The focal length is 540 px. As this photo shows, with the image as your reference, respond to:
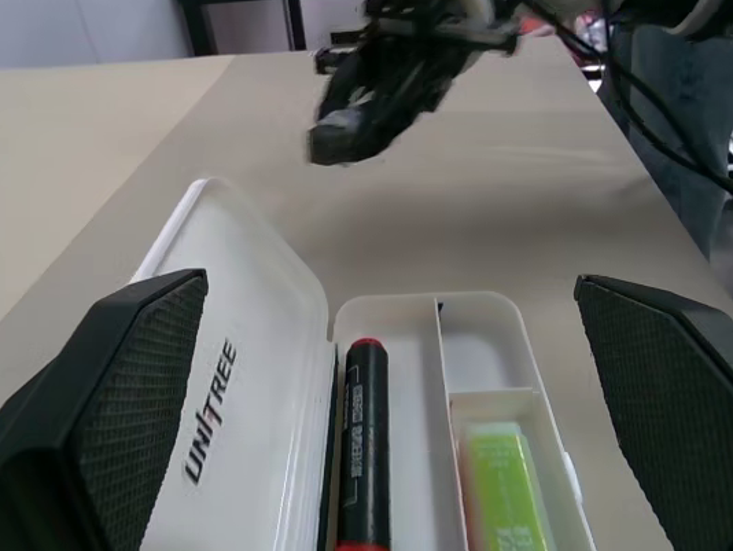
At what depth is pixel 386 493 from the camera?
0.202m

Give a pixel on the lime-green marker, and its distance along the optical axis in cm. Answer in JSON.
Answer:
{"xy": [509, 507], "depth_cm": 19.7}

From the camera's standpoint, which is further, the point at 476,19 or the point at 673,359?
the point at 476,19

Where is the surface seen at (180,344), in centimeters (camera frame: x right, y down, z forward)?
(-3.0, 1.1, 8.7)

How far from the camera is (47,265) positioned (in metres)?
0.347

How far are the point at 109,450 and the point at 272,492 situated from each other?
14.2 cm

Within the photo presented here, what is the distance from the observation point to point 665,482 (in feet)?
0.247

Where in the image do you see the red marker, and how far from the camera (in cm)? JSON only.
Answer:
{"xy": [363, 465], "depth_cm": 20.6}

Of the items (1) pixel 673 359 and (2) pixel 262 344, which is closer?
(1) pixel 673 359

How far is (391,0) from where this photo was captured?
0.266 metres

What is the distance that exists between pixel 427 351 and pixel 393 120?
0.382 ft

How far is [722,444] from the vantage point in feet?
0.214

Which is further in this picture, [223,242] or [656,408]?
[223,242]

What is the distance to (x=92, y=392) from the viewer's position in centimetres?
6.0

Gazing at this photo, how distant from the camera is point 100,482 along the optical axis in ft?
0.205

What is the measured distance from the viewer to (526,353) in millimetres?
249

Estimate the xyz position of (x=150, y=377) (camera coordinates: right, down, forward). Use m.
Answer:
(-0.030, 0.014, 0.075)

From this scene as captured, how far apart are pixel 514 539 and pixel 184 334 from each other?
15.1 cm

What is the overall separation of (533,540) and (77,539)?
0.166 m
